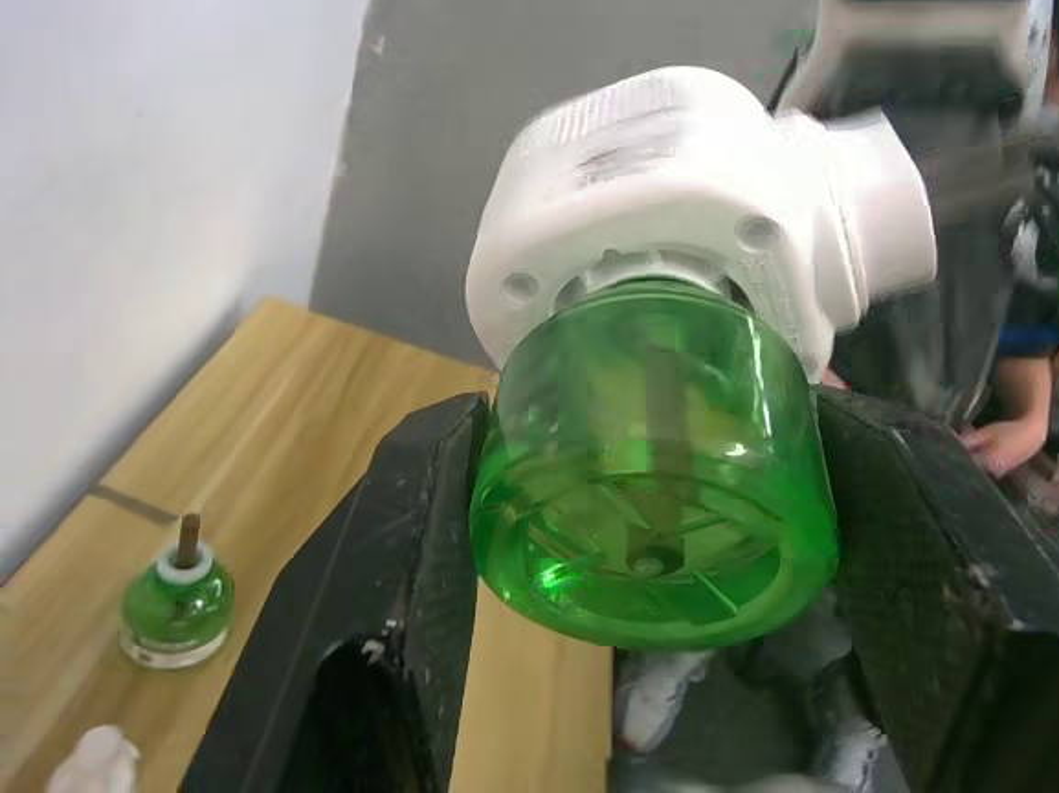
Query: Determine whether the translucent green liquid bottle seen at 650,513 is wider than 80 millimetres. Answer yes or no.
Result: no
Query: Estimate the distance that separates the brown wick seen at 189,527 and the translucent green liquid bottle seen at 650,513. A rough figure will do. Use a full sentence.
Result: Going straight from the brown wick seen at 189,527 to the translucent green liquid bottle seen at 650,513 covers 309 millimetres.
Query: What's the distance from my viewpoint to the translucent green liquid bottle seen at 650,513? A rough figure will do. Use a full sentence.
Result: The depth of the translucent green liquid bottle seen at 650,513 is 80 millimetres.
